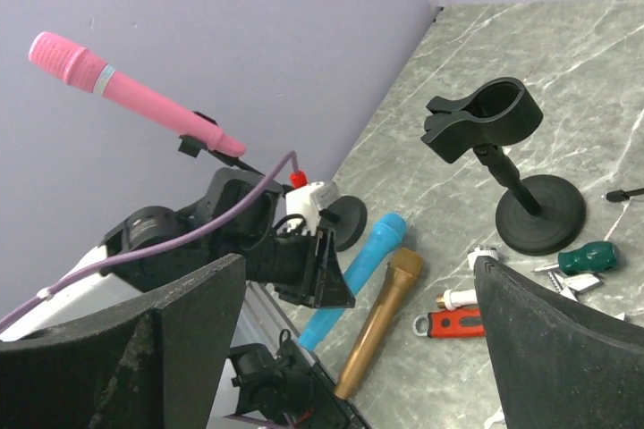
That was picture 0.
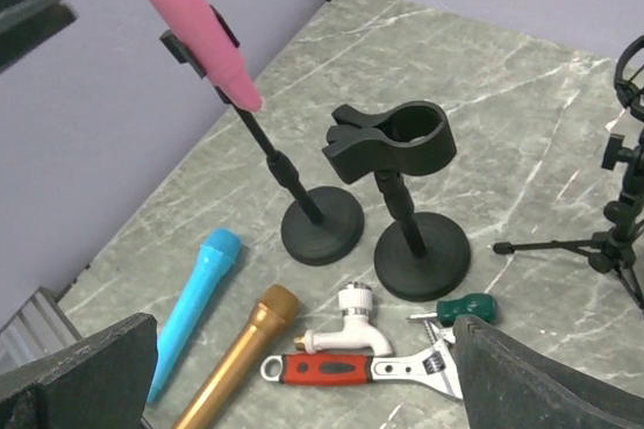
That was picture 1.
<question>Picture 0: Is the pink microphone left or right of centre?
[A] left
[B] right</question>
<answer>A</answer>
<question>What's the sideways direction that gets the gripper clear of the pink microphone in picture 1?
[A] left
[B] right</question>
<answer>B</answer>
